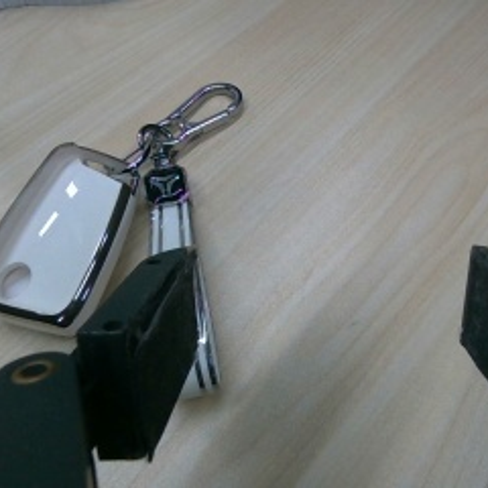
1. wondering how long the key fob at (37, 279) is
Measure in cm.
I make the key fob at (37, 279) about 6.7 cm.
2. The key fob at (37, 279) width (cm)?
I'd say 4.1 cm.
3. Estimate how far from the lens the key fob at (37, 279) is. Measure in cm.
Looks like 14.2 cm.
